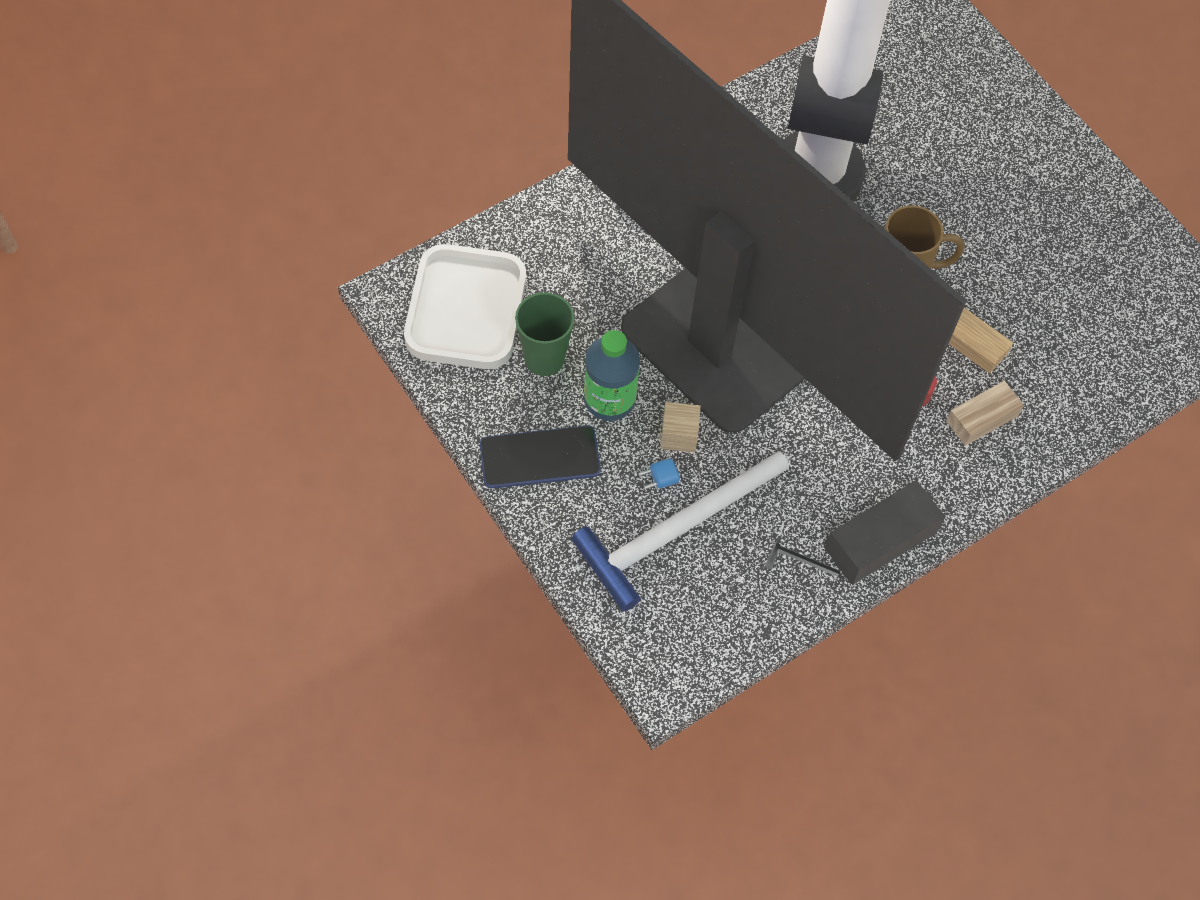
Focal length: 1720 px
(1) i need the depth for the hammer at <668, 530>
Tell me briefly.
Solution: Its depth is about 2.07 m.
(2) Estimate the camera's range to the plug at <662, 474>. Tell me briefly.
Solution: Estimated at 2.11 m.
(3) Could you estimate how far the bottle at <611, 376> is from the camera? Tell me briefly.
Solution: The bottle at <611, 376> sits about 2.07 m away.
